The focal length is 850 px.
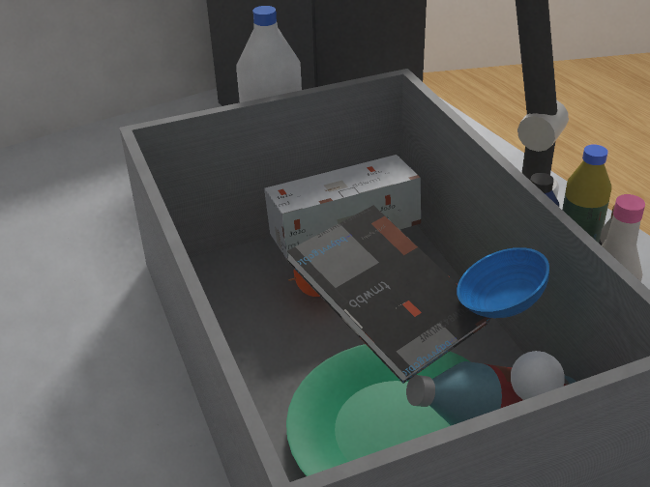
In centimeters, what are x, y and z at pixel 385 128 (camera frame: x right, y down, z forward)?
(8.6, -16.4, 121.0)

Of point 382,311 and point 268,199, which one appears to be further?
point 268,199

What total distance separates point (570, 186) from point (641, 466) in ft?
1.369

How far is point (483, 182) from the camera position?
1.030 meters

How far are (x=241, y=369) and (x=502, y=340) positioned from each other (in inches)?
12.78

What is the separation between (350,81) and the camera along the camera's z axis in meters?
1.155

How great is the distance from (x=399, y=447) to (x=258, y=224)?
611mm

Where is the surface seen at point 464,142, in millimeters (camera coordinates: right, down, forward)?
(172, -125, 1049)

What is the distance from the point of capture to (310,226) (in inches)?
42.59

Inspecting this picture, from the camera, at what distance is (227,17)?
4.635 feet

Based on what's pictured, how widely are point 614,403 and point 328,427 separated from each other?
1.107ft

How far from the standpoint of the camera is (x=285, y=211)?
1062 mm

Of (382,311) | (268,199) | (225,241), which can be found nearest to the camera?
(382,311)

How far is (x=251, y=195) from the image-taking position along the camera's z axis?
1189 mm

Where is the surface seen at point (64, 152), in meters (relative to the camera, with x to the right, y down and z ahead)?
(-0.440, -0.154, 1.454)

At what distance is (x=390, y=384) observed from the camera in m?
1.001

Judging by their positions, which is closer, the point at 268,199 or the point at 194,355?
the point at 194,355

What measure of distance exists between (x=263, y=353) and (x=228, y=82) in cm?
62.2

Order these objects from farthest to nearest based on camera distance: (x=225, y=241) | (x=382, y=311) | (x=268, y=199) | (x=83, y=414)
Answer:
(x=225, y=241) → (x=268, y=199) → (x=83, y=414) → (x=382, y=311)

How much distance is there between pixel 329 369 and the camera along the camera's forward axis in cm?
100.7

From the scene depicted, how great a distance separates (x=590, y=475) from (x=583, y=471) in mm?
16

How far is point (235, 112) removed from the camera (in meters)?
1.105
